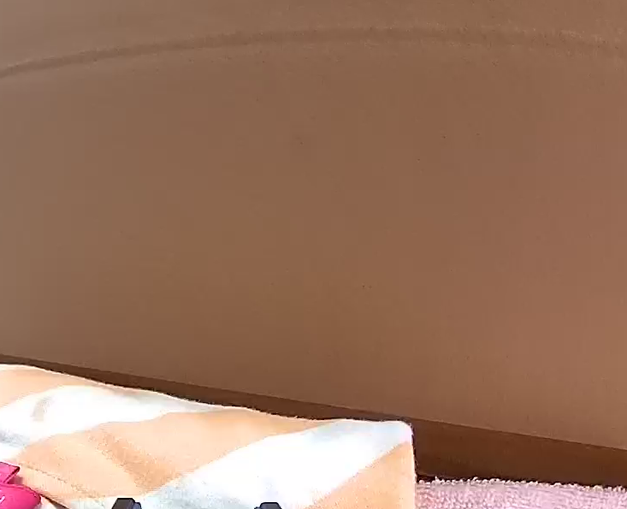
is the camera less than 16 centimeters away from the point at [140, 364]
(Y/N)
N
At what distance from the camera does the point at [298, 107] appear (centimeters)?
Roughly 18.8 centimeters
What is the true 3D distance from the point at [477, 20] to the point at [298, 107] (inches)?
Roughly 2.3 inches
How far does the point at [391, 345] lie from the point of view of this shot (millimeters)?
Roughly 207 millimeters
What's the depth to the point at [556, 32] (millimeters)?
Roughly 158 millimeters
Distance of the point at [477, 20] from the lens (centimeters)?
Roughly 16.4 centimeters
